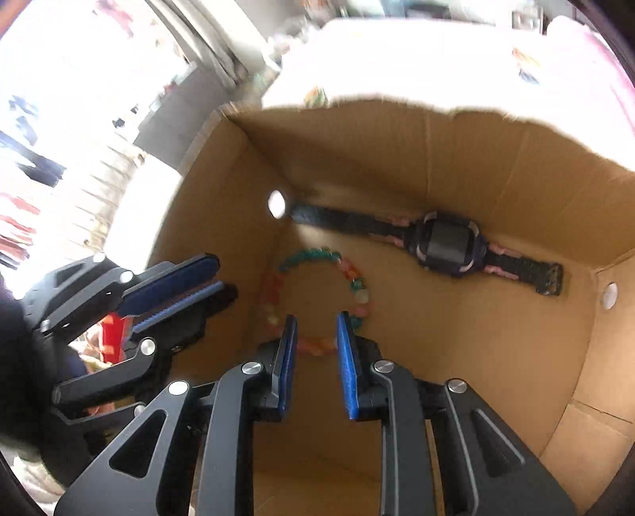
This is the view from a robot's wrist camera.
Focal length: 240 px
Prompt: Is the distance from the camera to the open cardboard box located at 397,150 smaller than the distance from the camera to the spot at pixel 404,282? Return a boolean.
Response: true

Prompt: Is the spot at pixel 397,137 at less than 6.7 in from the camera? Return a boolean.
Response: true

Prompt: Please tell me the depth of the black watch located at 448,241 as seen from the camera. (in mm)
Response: ~150 mm

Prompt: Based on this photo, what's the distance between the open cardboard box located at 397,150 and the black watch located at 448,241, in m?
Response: ~0.072 m

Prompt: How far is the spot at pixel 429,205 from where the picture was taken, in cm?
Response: ~15.9 cm

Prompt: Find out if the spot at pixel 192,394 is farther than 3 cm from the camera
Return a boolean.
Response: true

